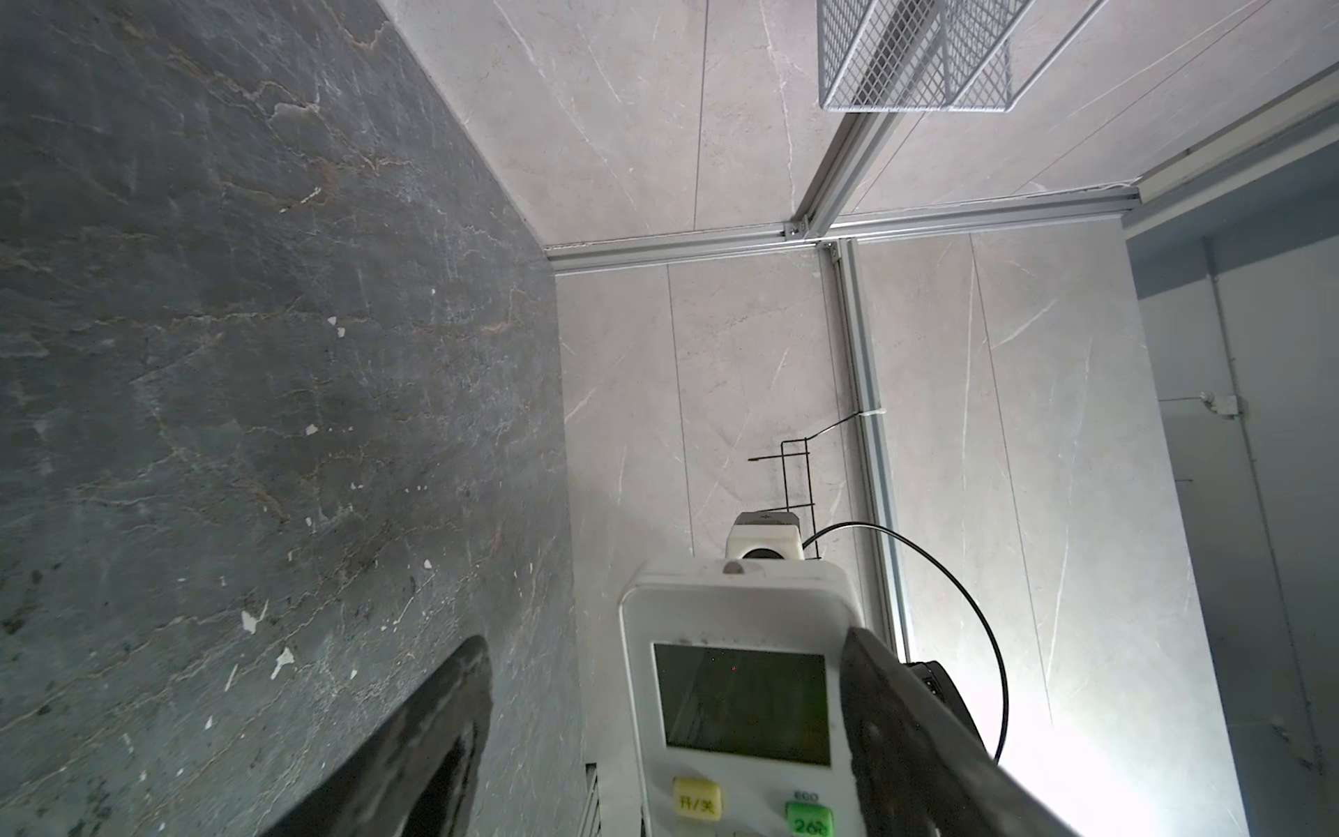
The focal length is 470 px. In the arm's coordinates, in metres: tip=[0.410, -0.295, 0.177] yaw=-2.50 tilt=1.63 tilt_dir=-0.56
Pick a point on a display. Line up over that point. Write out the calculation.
Display: at (743, 703)
Where the gripper would land: (664, 667)
Offset right in the image ≈ 0.015 m
Offset up in the image ≈ 0.009 m (measured parallel to the ground, though from here the point appears below the landing spot)
Image right, in the arm's axes = (cos(yaw), sin(yaw)) = (cos(-2.50), sin(-2.50)) = (-0.801, -0.598)
Image up, in the arm's axes = (-sin(yaw), cos(yaw)) = (0.598, -0.801)
Move = offset right × image right + offset up × image up = 0.015 × (-0.801, -0.598) + 0.009 × (0.598, -0.801) = (-0.007, -0.016) m
Target = tip + move = (0.410, -0.295) + (-0.007, -0.016) = (0.403, -0.311) m
Length of the move = √((-0.007)² + (-0.016)²) = 0.017 m
Already lined up (within 0.02 m)? 0.017 < 0.02, so yes
